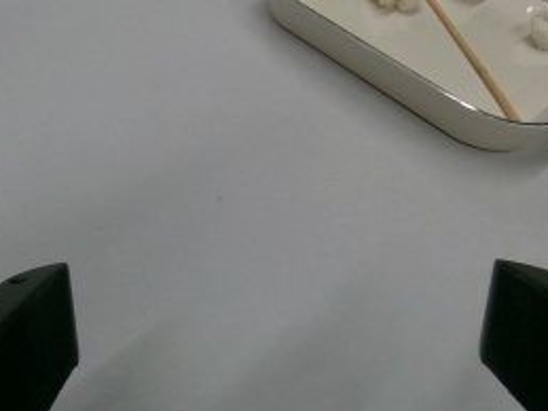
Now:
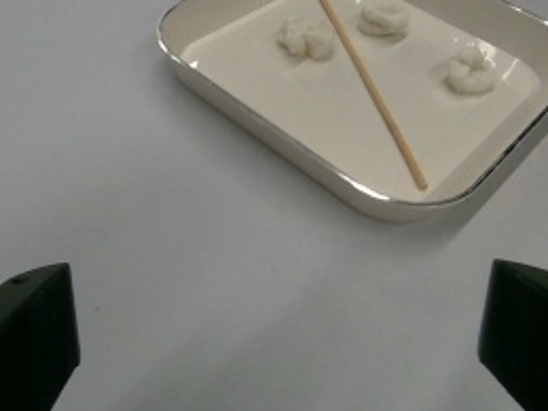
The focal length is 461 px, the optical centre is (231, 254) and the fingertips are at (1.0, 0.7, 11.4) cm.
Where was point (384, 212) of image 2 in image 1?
[480, 136]
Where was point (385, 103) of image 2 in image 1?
[472, 50]
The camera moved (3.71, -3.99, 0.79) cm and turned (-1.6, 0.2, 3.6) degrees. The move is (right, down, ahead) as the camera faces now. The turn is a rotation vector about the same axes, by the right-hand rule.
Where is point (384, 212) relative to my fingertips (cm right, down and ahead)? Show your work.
Match in image 1: (480, 136)
Lens distortion: small
With the camera's turn undone = (480, 136) rotated by (1.6, -0.2, -3.6) degrees = (472, 107)
Disparity in y = 107 - 212 = -105 px
Pixels from centre = 107 - 254 = -147 px
Depth = (focal length · move down - pixels from centre · move ahead) / disparity = (461 · (-3.99) - (-147) · 0.79) / (-105) = (-1839.39 - (-116.13)) / (-105) = -1723.26 / (-105) = 16.4 cm
Right of the camera = (x - centre x) · depth / focal length = (384 - 231) · 16.4 / 461 = 5.4 cm
Down from the camera = (y - centre y) · depth / focal length = (212 - 254) · 16.4 / 461 = -1.5 cm
From the fingertips = (right, down, depth) - fingertips = (5.4, -1.5, 16.4) - (1.0, 0.7, 11.4) = (4.4, -2.2, 5.0) cm
Would closing now pinch that exact spot? no
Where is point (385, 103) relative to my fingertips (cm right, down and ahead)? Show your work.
Match in image 1: (472, 50)
Lens distortion: small
With the camera's turn undone = (472, 50) rotated by (1.6, -0.2, -3.6) degrees = (459, 20)
Disparity in y = 20 - 103 = -83 px
Pixels from centre = 20 - 254 = -234 px
Depth = (focal length · move down - pixels from centre · move ahead) / disparity = (461 · (-3.99) - (-234) · 0.79) / (-83) = (-1839.39 - (-184.86)) / (-83) = -1654.53 / (-83) = 19.9 cm
Right of the camera = (x - centre x) · depth / focal length = (385 - 231) · 19.9 / 461 = 6.6 cm
Down from the camera = (y - centre y) · depth / focal length = (103 - 254) · 19.9 / 461 = -6.5 cm
From the fingertips = (right, down, depth) - fingertips = (6.6, -6.5, 19.9) - (1.0, 0.7, 11.4) = (5.6, -7.2, 8.5) cm
Would closing now pinch that exact spot? no
